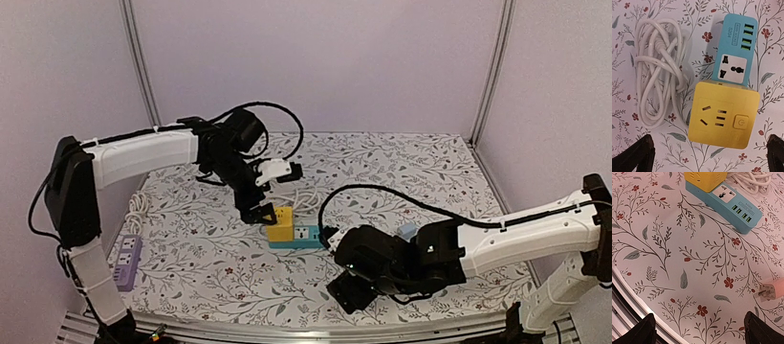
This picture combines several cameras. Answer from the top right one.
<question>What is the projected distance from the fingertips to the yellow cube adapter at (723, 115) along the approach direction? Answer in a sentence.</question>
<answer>The gripper's remaining advance to be level with the yellow cube adapter at (723, 115) is 0.028 m.</answer>
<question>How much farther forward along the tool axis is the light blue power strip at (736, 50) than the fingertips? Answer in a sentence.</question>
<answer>The axial distance from the jaws to the light blue power strip at (736, 50) is 0.110 m.</answer>
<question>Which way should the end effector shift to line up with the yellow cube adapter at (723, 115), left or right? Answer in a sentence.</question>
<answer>To bring the tool in line with the yellow cube adapter at (723, 115), nudge it right.</answer>
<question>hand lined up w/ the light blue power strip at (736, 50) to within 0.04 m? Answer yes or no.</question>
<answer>No</answer>
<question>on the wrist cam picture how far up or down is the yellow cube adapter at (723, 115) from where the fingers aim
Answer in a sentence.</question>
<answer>To bring the jaws onto the yellow cube adapter at (723, 115) vertically in the wrist view, the gripper should travel 0.006 m up.</answer>
